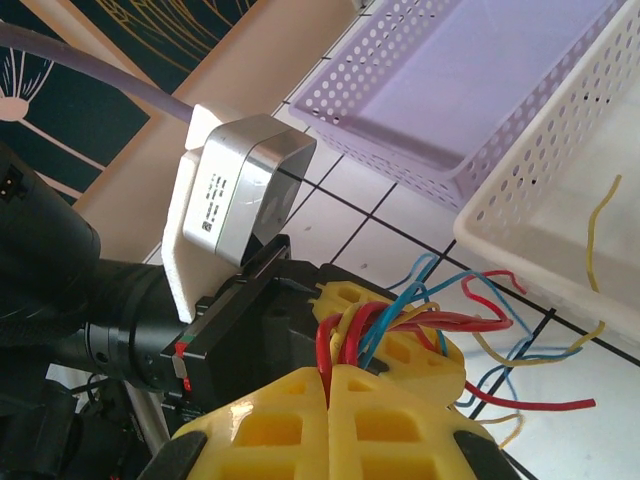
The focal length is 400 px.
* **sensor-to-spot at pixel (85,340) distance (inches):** 7
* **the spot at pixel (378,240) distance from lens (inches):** 16
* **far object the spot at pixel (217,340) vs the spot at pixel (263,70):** spot at pixel (263,70)
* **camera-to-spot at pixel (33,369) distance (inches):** 8
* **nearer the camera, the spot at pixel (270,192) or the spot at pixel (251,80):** spot at pixel (270,192)
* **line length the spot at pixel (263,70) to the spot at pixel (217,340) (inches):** 26
